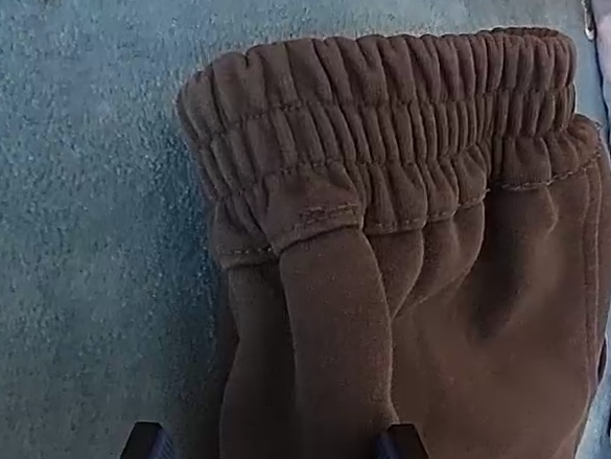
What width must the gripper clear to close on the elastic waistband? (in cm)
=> ~4.6 centimeters
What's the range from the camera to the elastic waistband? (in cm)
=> ~13.6 centimeters
